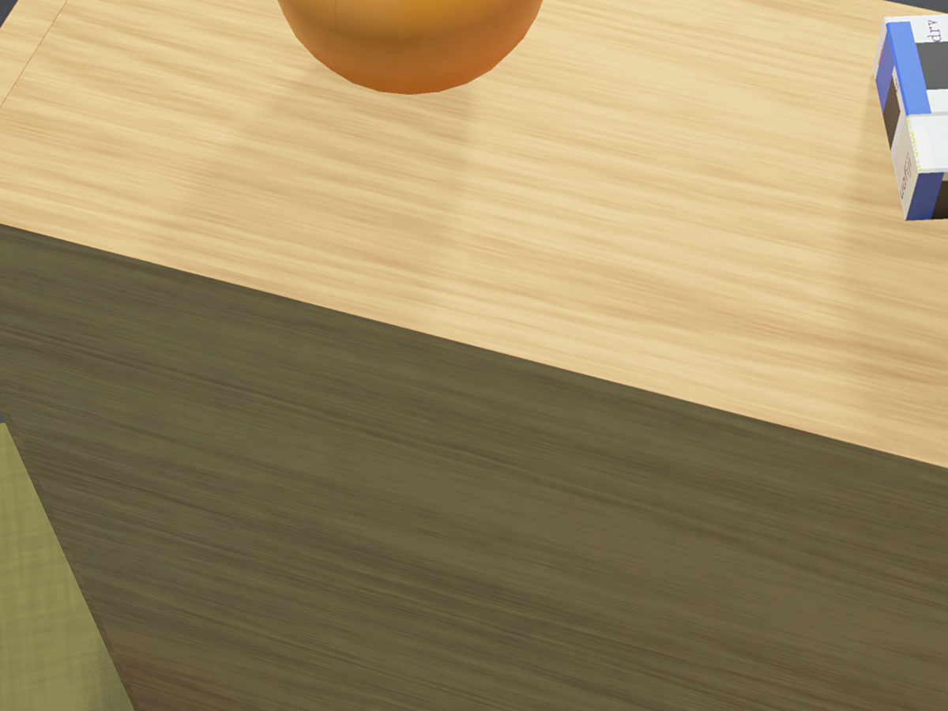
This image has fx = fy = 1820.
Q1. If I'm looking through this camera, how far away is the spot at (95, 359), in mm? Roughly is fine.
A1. The depth is 593 mm.

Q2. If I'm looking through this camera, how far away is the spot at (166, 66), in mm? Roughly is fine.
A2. The depth is 576 mm.

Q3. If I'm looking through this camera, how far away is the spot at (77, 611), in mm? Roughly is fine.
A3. The depth is 947 mm.

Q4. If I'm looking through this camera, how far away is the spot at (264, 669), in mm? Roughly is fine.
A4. The depth is 770 mm.

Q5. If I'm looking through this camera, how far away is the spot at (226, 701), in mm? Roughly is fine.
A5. The depth is 817 mm.

